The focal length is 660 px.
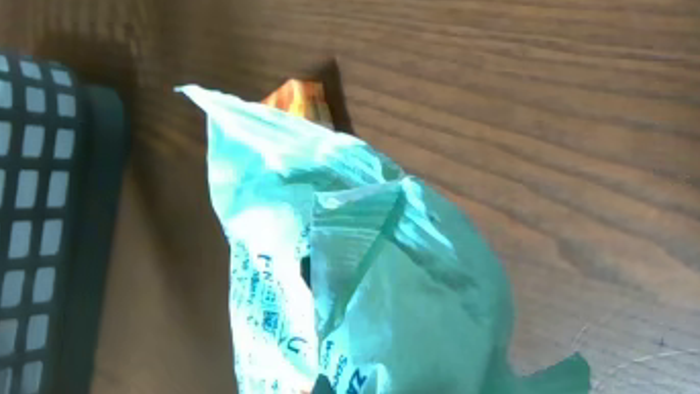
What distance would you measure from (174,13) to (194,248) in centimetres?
17.4

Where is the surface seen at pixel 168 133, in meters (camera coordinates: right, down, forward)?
(-0.131, -0.047, 0.487)

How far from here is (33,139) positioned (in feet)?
1.535

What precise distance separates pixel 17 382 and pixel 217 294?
18.5cm

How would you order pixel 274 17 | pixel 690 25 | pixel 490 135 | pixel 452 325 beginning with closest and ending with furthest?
pixel 452 325 < pixel 690 25 < pixel 490 135 < pixel 274 17

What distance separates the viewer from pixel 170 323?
0.478 m

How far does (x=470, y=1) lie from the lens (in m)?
0.306

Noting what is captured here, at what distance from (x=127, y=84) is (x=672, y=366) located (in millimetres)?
443

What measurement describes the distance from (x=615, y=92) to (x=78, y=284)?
1.393 feet

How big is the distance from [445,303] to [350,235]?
0.014 metres

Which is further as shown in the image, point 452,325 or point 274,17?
point 274,17

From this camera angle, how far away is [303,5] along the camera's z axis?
1.273 feet

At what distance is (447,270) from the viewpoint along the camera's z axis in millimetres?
82

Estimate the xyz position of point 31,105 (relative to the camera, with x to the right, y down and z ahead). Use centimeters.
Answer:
(-21.8, -6.4, 46.4)

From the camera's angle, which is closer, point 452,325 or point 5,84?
point 452,325

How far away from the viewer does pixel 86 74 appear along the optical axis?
0.584 metres

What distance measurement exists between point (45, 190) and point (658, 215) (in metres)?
0.409

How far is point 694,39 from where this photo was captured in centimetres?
23.6

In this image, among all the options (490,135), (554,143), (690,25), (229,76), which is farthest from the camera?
(229,76)

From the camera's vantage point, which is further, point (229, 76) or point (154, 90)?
point (154, 90)

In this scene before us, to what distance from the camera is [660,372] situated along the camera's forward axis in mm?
245

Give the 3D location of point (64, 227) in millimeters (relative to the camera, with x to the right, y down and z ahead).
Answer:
(-210, 22, 501)

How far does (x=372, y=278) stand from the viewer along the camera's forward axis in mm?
80
